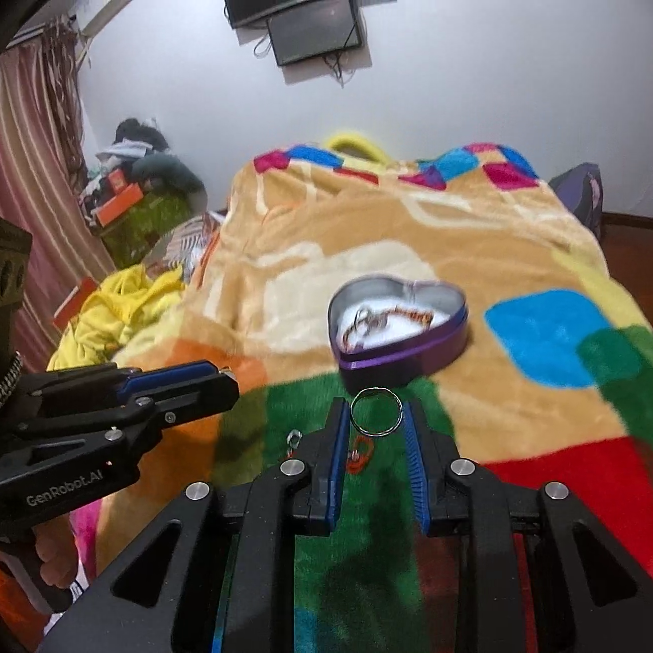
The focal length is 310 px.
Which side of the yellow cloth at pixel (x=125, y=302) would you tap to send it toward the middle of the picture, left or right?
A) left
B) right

A

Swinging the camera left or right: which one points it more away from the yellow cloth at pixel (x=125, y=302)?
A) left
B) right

B

